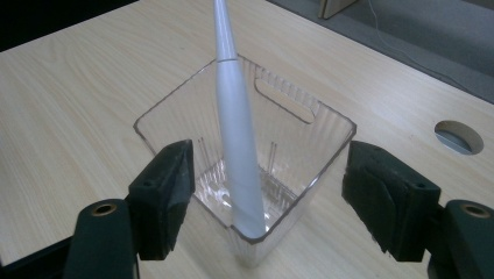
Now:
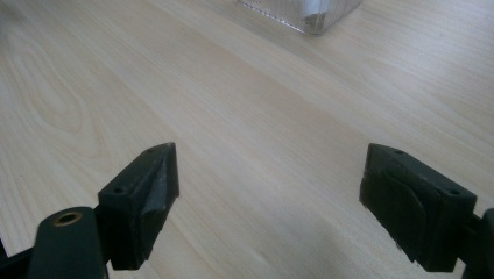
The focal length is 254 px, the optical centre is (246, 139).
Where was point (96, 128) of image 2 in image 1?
out of view
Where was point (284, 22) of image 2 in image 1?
[222, 241]
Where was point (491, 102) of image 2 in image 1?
out of view
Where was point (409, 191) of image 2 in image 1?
on the gripper
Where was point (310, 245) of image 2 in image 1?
out of view
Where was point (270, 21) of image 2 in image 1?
[209, 234]
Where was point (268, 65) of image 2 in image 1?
out of view
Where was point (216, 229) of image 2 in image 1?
out of view
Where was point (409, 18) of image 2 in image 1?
[349, 240]
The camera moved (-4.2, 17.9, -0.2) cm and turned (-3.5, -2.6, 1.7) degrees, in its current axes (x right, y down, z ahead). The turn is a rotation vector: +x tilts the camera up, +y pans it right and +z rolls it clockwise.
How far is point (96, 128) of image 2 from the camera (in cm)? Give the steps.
Match in image 1: out of view, so can't triangulate
Estimated depth: about 17.8 cm
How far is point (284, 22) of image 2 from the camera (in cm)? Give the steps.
Match in image 1: (222, 241)
Lens distortion: small
Corrected for the turn = (222, 241) rotated by (3.5, 2.6, -1.7) degrees = (237, 224)
Shift in y = 224 - 22 = 202 px
Pixels from centre = 224 - 139 = 85 px
Depth = (focal length * move down - pixels from centre * move ahead) / shift = (254 * 17.9 - 85 * (-0.2)) / 202 = (4546.6 - (-17)) / 202 = 4563.6 / 202 = 22.6 cm
